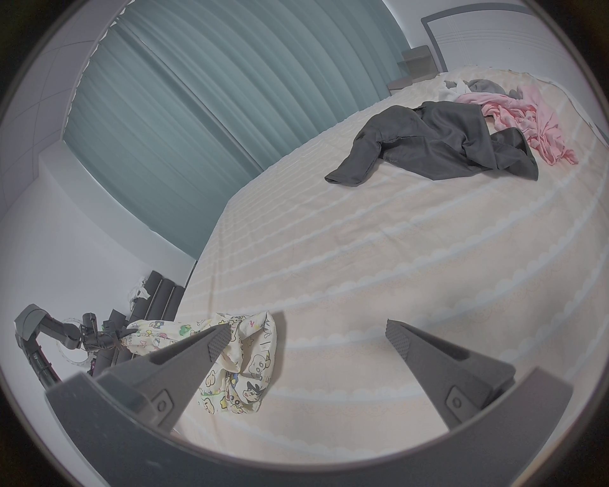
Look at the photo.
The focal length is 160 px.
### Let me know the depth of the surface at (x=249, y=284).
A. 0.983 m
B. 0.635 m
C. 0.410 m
C

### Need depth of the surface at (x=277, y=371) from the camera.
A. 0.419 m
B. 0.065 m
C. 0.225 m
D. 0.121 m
C

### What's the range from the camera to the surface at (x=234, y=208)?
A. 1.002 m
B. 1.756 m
A

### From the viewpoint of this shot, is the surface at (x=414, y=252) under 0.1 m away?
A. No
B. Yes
A

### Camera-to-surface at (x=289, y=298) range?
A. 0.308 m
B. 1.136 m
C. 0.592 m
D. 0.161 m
A

